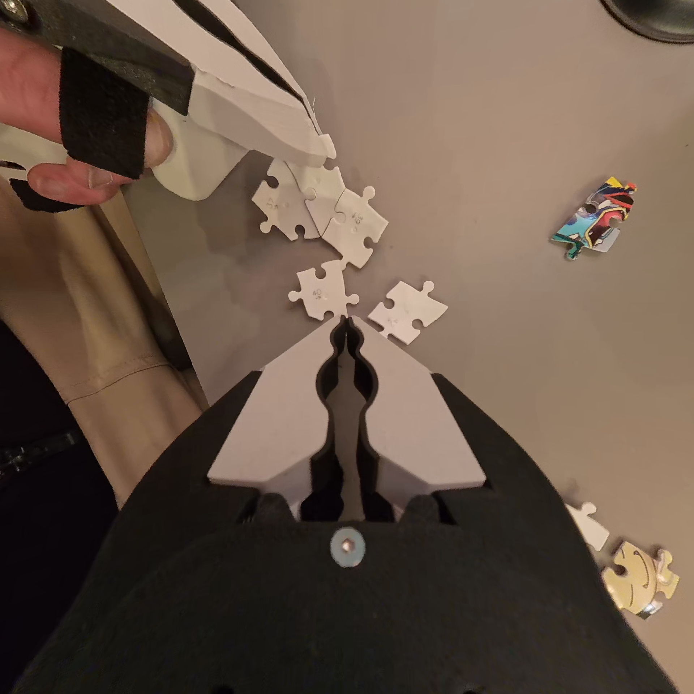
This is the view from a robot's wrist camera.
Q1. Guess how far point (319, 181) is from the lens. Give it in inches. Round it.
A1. around 6 in

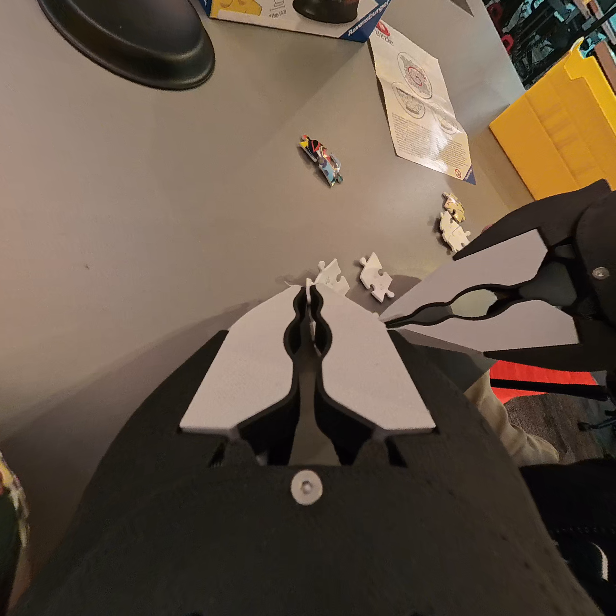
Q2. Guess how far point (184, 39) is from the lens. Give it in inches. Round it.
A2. around 6 in

